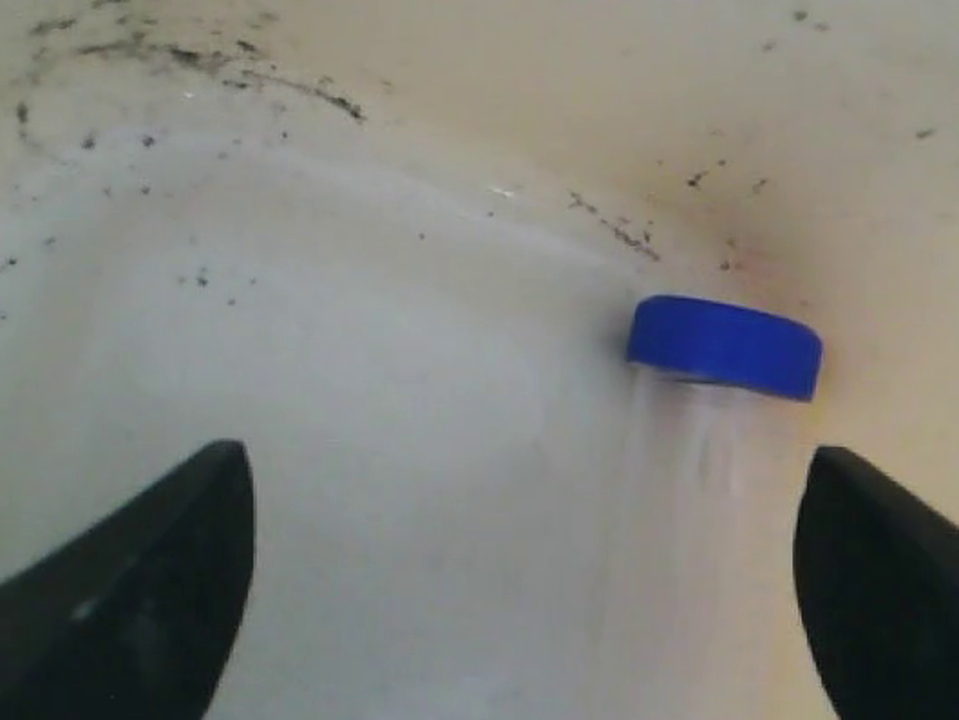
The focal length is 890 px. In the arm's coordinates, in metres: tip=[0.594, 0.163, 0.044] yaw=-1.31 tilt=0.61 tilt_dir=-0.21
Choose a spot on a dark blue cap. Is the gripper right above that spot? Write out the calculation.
Dark blue cap: pixel (724, 348)
Where the gripper would land: (461, 487)
Error right in the picture ≈ 0.040 m
Error up in the picture ≈ 0.026 m
Picture right, in the arm's axes = (cos(yaw), sin(yaw)) = (cos(-1.31), sin(-1.31)) = (0.258, -0.966)
Picture up, in the arm's axes = (-sin(yaw), cos(yaw)) = (0.966, 0.258)
Move = error right × picture right + error up × picture up = 0.040 × (0.258, -0.966) + 0.026 × (0.966, 0.258) = (0.035, -0.032) m
New position = tip + move = (0.594, 0.163) + (0.035, -0.032) = (0.629, 0.131) m
Length of the move = √(0.035² + (-0.032)²) = 0.047 m
Lined up (within 0.02 m)? 0.047 ≥ 0.02, so no
